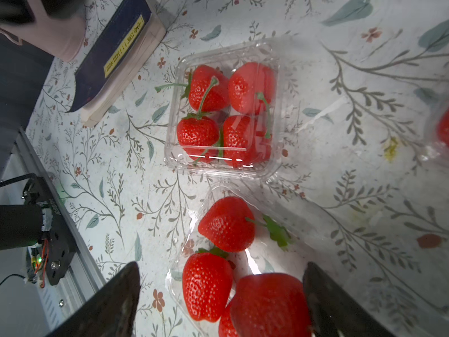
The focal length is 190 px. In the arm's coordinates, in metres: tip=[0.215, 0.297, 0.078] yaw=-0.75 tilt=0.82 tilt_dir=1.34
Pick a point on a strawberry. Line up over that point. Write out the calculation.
Strawberry: pixel (208, 277)
Spot straight below the gripper: (263, 250)
Error right in the image ≈ -0.032 m
Error up in the image ≈ -0.014 m
Image right, in the arm's axes = (cos(yaw), sin(yaw)) = (cos(-0.75), sin(-0.75)) = (0.732, -0.682)
Image up, in the arm's axes = (-sin(yaw), cos(yaw)) = (0.682, 0.732)
Move = error right × image right + error up × image up = -0.032 × (0.732, -0.682) + (-0.014) × (0.682, 0.732) = (-0.033, 0.012) m
Target = tip + move = (0.215, 0.297) + (-0.033, 0.012) = (0.182, 0.309) m
Length of the move = √((-0.033)² + 0.012²) = 0.035 m
Lined up to begin with (within 0.02 m)? 0.035 ≥ 0.02, so no
